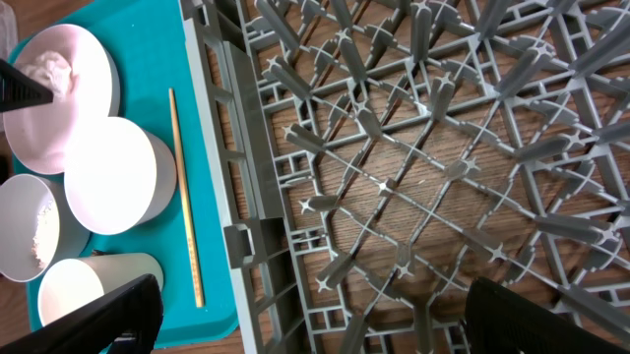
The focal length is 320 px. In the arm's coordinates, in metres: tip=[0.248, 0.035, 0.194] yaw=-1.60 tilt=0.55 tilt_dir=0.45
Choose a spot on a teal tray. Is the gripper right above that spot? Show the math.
Teal tray: pixel (136, 28)
Going straight down, the gripper lands at: (372, 226)
Offset right in the picture ≈ -0.285 m
Offset up in the picture ≈ 0.228 m
Picture right, in the arm's axes = (cos(yaw), sin(yaw)) = (cos(-1.60), sin(-1.60)) = (-0.029, -1.000)
Picture up, in the arm's axes = (-sin(yaw), cos(yaw)) = (1.000, -0.029)
Move = offset right * picture right + offset up * picture up = -0.285 * (-0.029, -1.000) + 0.228 * (1.000, -0.029) = (0.236, 0.278) m
Goal = tip + move = (0.248, 0.035) + (0.236, 0.278) = (0.484, 0.313) m
Length of the move = sqrt(0.236^2 + 0.278^2) = 0.365 m
Lined up (within 0.02 m)? 0.365 >= 0.02, so no
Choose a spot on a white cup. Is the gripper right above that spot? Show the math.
White cup: pixel (80, 279)
Going straight down, the gripper lands at: (372, 226)
Offset right in the picture ≈ -0.248 m
Offset up in the picture ≈ -0.049 m
Picture right, in the arm's axes = (cos(yaw), sin(yaw)) = (cos(-1.60), sin(-1.60)) = (-0.029, -1.000)
Picture up, in the arm's axes = (-sin(yaw), cos(yaw)) = (1.000, -0.029)
Move = offset right * picture right + offset up * picture up = -0.248 * (-0.029, -1.000) + (-0.049) * (1.000, -0.029) = (-0.042, 0.249) m
Goal = tip + move = (0.248, 0.035) + (-0.042, 0.249) = (0.206, 0.284) m
Length of the move = sqrt((-0.042)^2 + 0.249^2) = 0.253 m
Lined up (within 0.02 m)? 0.253 >= 0.02, so no
